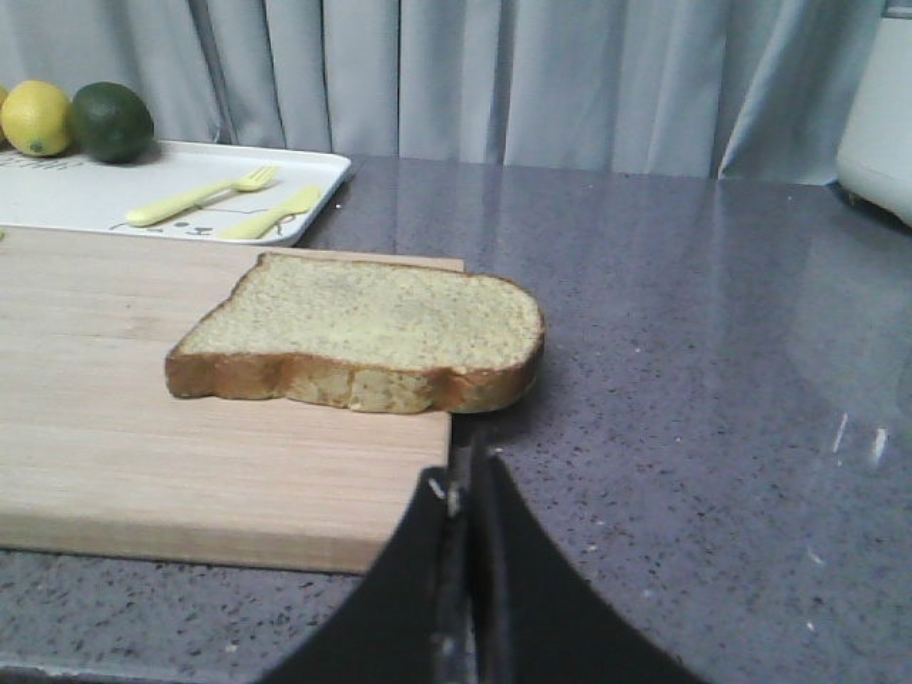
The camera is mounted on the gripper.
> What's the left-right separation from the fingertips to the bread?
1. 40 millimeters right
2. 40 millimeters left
2
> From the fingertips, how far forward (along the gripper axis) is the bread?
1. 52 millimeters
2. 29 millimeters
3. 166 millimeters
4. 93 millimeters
3
